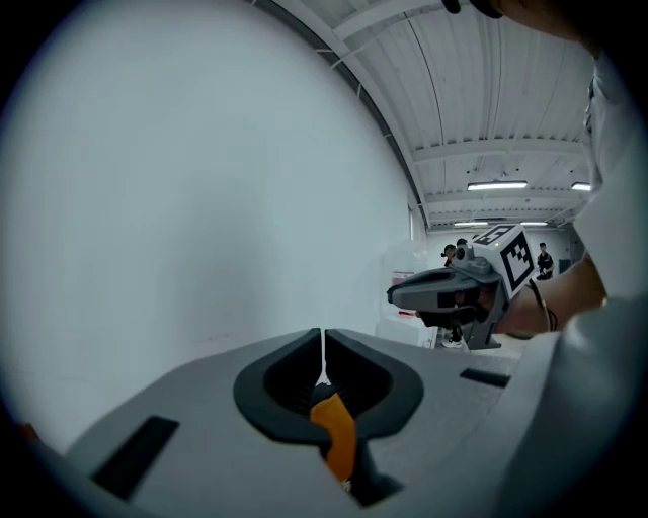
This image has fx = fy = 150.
Tell me the distance from the camera to point [442, 207]. (Unit: cm) Reply in plain English.
Answer: Estimated at 398cm.
Tell me the distance from the camera to point [346, 258]. (Unit: cm) Reply in plain English.
Answer: Estimated at 79cm.
Tell me the distance from the camera to point [242, 244]. (Unit: cm) Reply in plain English.
Answer: Estimated at 39cm.
Tell me the distance from the camera to point [380, 227]. (Unit: cm) Reply in plain English.
Answer: Estimated at 121cm.
Tell me the distance from the camera to point [365, 237]. (Unit: cm) Reply in plain English.
Answer: Estimated at 97cm.
Tell me the distance from the camera to point [403, 190]. (Unit: cm) Reply in plain English.
Answer: Estimated at 219cm.
